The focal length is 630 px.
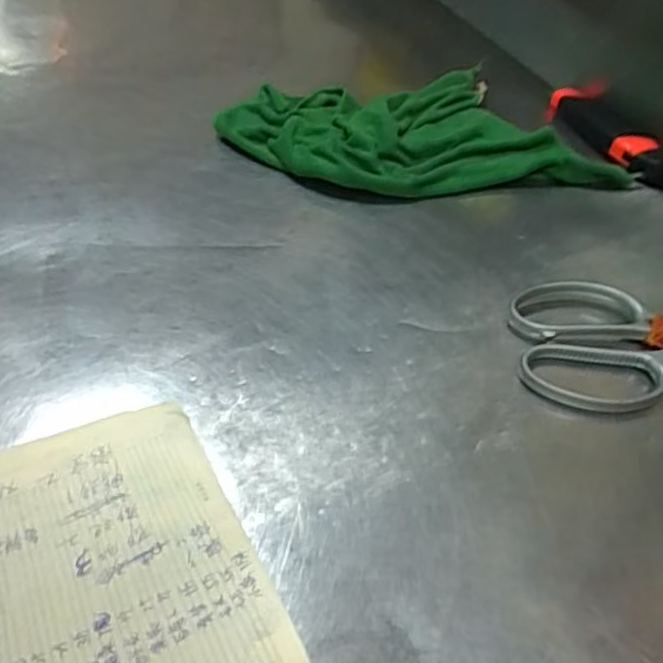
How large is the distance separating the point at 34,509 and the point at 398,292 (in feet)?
0.844

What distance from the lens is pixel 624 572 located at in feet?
1.011

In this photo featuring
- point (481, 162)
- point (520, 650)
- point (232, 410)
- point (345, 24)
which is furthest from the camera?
point (345, 24)

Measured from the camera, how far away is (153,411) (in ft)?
1.122

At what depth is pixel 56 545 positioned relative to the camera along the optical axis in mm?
280

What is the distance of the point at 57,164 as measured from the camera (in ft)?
1.605

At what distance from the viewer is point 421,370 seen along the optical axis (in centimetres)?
39.0

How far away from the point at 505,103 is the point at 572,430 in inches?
15.91

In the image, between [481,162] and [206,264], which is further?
[481,162]

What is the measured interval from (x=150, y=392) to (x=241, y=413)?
5.4 centimetres

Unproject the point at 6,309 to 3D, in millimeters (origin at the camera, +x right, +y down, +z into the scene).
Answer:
(-199, -14, 386)

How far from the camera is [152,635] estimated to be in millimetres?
245

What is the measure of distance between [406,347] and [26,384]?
0.736ft

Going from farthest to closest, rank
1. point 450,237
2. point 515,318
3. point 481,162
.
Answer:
point 481,162
point 450,237
point 515,318

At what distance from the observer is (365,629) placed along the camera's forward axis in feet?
0.919

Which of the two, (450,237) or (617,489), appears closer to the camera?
(617,489)

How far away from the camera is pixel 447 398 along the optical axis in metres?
0.375

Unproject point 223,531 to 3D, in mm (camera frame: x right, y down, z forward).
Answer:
(-49, 90, 284)

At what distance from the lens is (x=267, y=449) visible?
13.30 inches

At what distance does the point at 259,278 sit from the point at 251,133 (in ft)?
0.565

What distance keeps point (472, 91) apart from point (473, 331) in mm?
321

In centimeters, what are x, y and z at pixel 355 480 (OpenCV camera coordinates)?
(1.3, 7.9, 33.3)

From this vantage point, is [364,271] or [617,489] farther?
[364,271]
